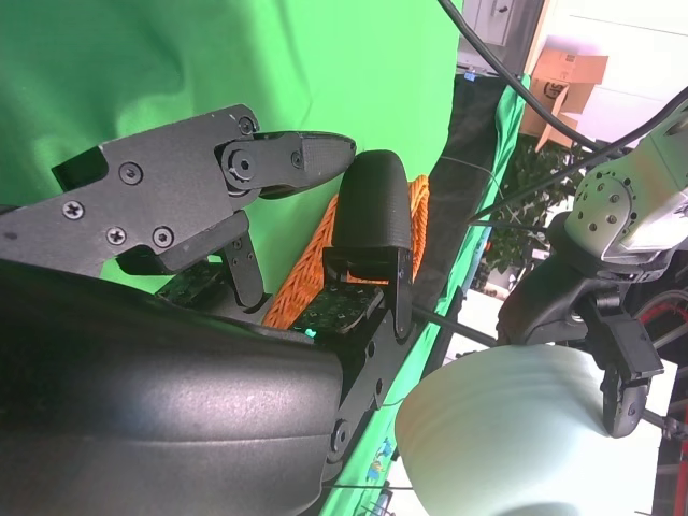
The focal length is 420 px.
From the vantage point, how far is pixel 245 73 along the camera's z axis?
24.5cm

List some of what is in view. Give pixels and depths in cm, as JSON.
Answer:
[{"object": "bowl", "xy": [505, 429], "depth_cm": 27.5}]

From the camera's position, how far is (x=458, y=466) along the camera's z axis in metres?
0.281

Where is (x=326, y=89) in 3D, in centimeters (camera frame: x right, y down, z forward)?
(-1.9, -13.6, 33.9)

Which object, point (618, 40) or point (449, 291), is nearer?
point (449, 291)

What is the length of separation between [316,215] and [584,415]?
0.271 metres

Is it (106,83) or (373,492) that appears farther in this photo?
(373,492)

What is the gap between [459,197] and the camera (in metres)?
1.093

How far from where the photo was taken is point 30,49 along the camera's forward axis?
149 millimetres

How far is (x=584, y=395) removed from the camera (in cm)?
28.5

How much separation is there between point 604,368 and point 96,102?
0.325 m

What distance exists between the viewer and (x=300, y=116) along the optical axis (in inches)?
12.51

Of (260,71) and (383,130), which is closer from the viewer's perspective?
(260,71)

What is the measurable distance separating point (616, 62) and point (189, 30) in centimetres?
245.4

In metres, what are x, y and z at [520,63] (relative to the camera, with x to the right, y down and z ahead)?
(0.831, -0.937, 2.008)

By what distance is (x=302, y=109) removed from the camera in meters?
0.316

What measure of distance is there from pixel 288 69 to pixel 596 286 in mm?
254

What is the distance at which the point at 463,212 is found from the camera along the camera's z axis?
107.6 cm
